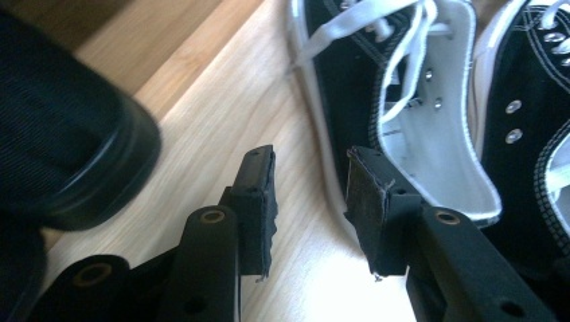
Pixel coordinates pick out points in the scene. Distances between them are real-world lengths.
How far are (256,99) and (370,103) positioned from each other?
0.087 meters

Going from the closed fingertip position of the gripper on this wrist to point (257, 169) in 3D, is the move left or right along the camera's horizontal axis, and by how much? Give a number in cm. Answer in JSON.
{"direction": "left", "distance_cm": 1.8}

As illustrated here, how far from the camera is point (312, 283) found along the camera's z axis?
170 mm

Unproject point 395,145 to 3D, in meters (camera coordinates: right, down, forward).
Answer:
(0.071, -0.010, 0.187)

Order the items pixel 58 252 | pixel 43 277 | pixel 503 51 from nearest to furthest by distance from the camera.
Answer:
pixel 43 277, pixel 58 252, pixel 503 51

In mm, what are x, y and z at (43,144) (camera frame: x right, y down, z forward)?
(-94, -7, 112)

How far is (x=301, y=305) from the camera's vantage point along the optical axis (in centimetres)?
16.6

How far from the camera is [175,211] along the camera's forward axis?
0.178 m

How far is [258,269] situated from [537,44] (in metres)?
0.224

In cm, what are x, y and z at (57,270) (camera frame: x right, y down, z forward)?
(-12.9, 6.2, 16.3)

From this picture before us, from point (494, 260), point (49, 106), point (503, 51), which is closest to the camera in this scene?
point (494, 260)

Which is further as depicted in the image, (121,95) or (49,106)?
(121,95)

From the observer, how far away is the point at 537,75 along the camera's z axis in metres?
0.172

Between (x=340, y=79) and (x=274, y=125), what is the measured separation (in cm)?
5.7

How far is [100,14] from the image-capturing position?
21.7 cm

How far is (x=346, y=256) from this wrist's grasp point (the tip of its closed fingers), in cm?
8.5

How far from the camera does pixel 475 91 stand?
211mm

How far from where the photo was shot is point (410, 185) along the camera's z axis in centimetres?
7.9

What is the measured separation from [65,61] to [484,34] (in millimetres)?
277

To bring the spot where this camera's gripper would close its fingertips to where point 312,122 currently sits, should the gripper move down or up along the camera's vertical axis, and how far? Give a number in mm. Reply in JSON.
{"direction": "up", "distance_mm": 34}

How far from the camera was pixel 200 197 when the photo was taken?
0.182 metres

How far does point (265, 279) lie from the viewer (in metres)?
0.169

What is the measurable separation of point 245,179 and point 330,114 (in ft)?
0.326

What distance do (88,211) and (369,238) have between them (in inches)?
5.18

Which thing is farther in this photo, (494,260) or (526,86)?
(526,86)

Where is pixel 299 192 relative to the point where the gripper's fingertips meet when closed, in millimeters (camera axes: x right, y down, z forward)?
(-1, 13, 74)

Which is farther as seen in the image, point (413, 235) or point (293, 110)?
point (293, 110)
